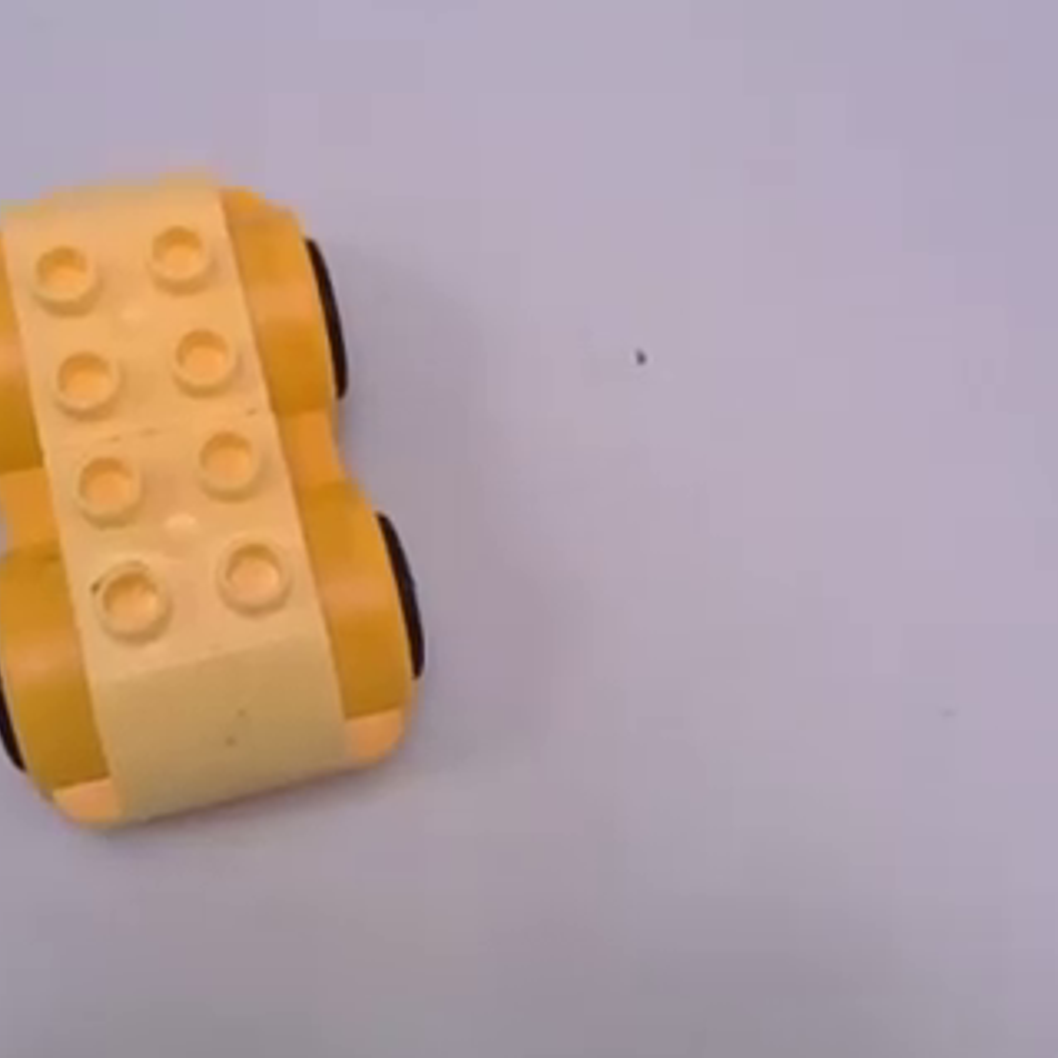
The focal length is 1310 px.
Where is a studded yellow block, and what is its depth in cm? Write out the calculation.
Position in the image: (200, 635)
Edges: (101, 191), (235, 794)
Apparent span = sqrt((235 - 101)**2 + (794 - 191)**2) = 618 px
True span ~ 8.7 cm
Depth = focal length * true span / apparent span = 1310 * 8.7 / 618 = 18.4 cm
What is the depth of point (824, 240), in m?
0.239
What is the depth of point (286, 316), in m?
0.186
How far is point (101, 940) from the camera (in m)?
0.192
